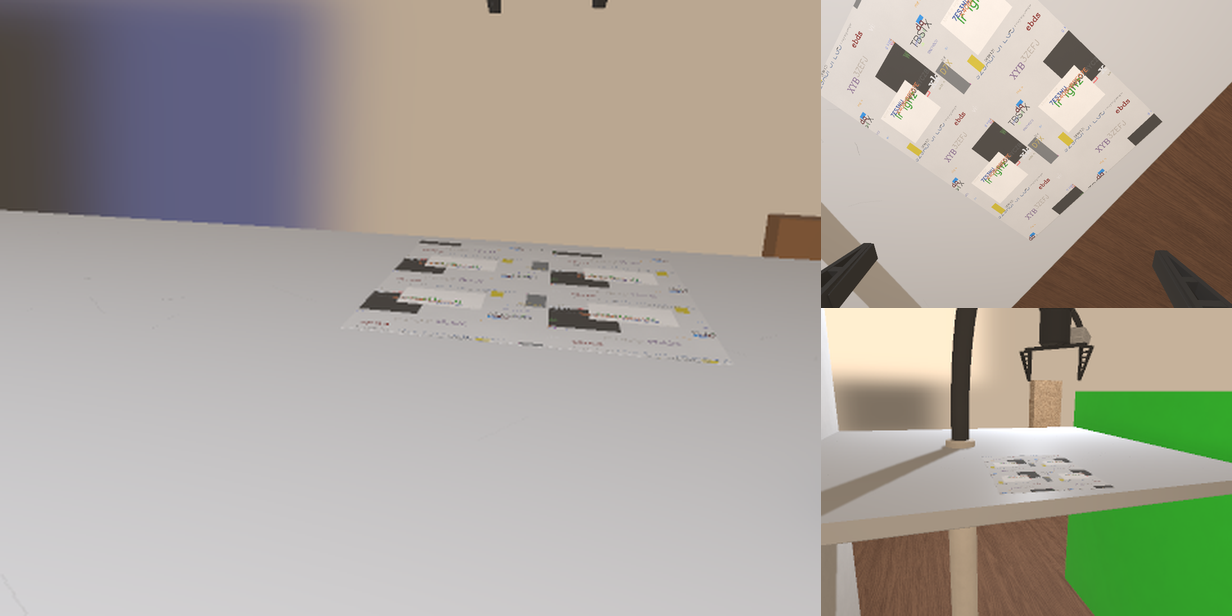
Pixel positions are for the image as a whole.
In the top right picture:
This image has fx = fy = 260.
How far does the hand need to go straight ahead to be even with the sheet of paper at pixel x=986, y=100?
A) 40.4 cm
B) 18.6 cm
B
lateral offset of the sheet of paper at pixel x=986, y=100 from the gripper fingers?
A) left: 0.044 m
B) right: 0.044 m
A
